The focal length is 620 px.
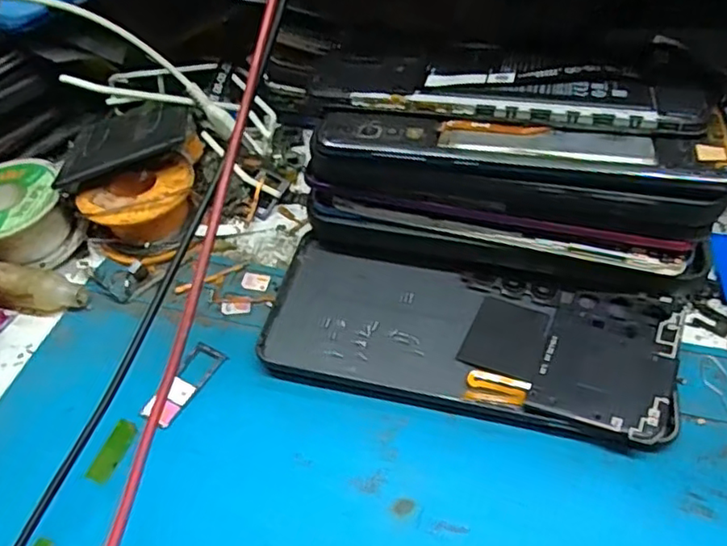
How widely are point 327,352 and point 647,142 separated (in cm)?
14.6

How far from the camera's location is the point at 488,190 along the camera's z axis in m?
0.239

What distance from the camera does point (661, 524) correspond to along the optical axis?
0.207 m

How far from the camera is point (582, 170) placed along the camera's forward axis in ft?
0.731

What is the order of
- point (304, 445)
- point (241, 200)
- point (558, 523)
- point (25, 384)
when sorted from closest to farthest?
1. point (558, 523)
2. point (304, 445)
3. point (25, 384)
4. point (241, 200)

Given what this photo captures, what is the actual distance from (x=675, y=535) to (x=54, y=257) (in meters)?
0.288

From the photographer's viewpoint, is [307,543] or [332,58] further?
[332,58]

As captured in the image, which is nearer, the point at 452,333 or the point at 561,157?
the point at 561,157

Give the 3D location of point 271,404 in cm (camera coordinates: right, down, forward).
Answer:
(-3.7, 5.2, 24.6)

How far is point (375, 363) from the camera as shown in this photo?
0.248 meters

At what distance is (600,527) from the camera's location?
207 millimetres

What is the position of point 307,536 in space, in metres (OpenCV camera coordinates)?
(-0.019, 0.090, 0.211)

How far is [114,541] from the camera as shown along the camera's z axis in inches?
7.17

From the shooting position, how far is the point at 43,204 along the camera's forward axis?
0.936ft

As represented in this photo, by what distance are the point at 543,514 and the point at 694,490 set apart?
5.4 centimetres

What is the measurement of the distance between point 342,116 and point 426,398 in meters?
0.117

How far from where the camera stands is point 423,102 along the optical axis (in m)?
0.245

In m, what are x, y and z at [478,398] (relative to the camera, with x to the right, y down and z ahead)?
(0.044, 0.048, 0.235)

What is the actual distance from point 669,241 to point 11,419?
10.55 inches

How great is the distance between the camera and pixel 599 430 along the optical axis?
21.9 centimetres

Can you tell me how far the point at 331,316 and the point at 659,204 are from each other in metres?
0.135

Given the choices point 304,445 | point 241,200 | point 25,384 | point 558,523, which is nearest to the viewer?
point 558,523
